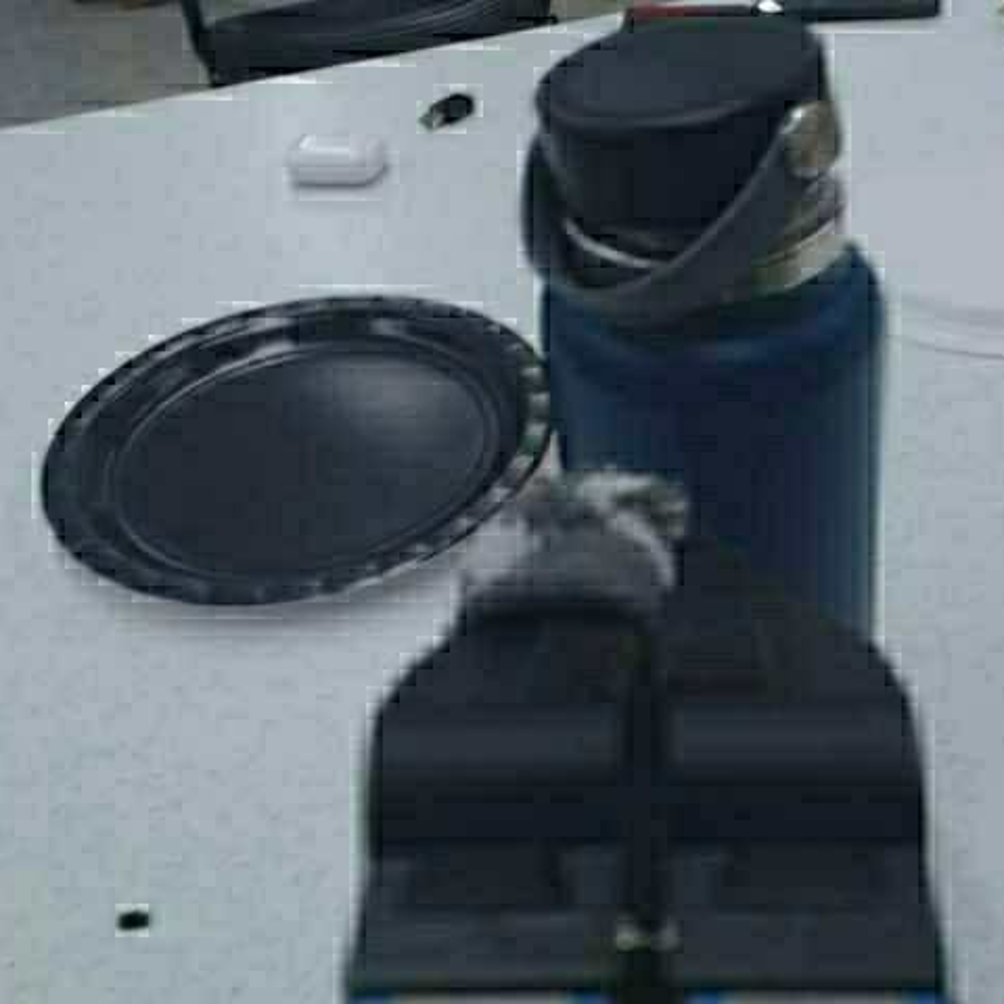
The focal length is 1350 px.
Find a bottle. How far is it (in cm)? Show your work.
Position in the image: (714, 304)
Edges: (549, 363), (882, 309)
Span in pixels = sqrt((882 - 549)**2 + (363 - 309)**2) = 337 px
Real span ~ 7.7 cm
Distance from the camera = focal length * real span / span in pixels = 1350 * 7.7 / 337 = 30.8 cm
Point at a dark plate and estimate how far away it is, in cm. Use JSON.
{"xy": [304, 448], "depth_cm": 57.0}
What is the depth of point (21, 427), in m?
0.596
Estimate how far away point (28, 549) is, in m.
0.531
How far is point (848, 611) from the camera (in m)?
0.334
